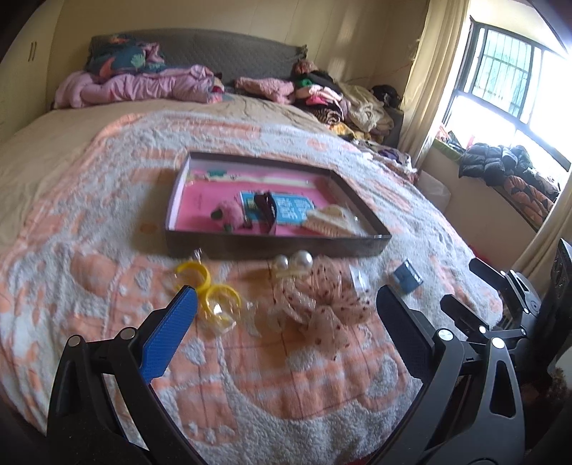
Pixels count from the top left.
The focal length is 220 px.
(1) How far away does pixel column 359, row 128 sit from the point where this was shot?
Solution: 65.6 inches
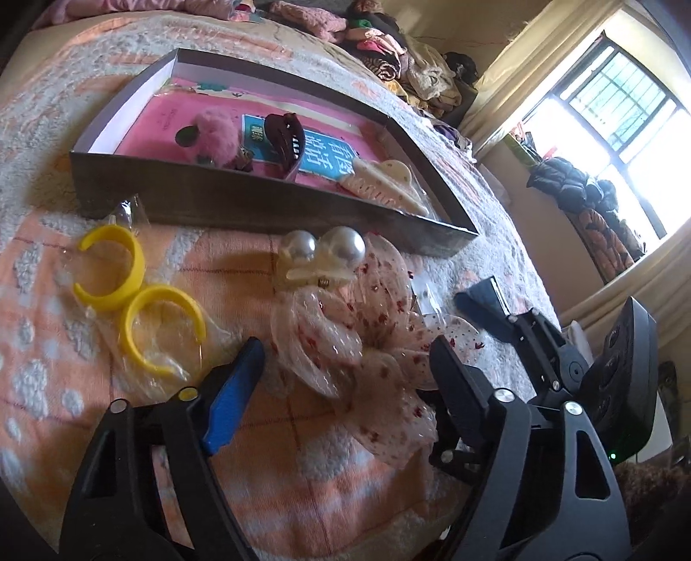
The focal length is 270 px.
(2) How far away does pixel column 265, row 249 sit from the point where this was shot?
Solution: 5.5 inches
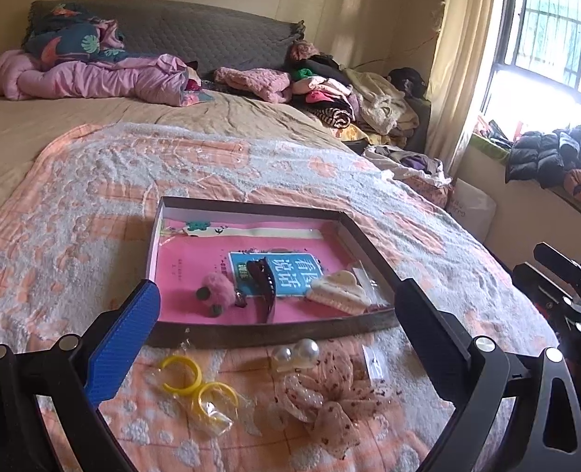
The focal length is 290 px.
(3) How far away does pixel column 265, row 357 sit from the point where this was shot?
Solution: 10.3 inches
